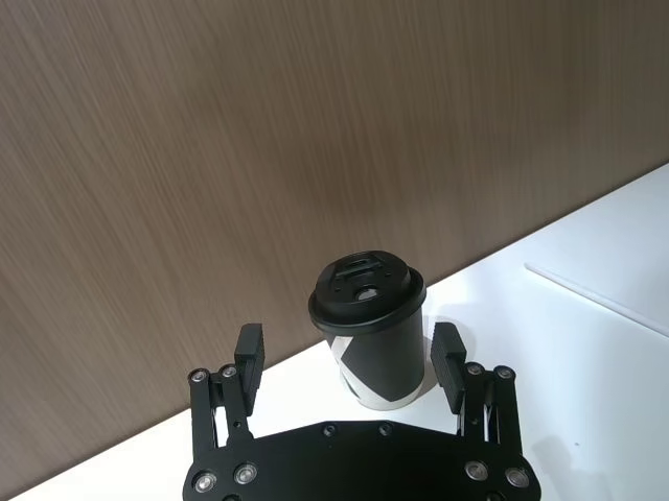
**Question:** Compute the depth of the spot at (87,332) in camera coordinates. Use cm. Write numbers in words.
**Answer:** thirty-four centimetres

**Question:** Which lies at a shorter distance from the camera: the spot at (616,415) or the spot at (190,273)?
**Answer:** the spot at (616,415)

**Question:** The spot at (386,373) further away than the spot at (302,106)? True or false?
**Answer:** false

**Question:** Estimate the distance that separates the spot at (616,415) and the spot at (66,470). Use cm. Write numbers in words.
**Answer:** forty-five centimetres

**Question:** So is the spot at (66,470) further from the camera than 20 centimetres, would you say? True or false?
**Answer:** true

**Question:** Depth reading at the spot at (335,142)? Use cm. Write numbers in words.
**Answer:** thirty-eight centimetres

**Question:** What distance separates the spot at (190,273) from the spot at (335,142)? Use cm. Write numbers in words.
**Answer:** seventeen centimetres

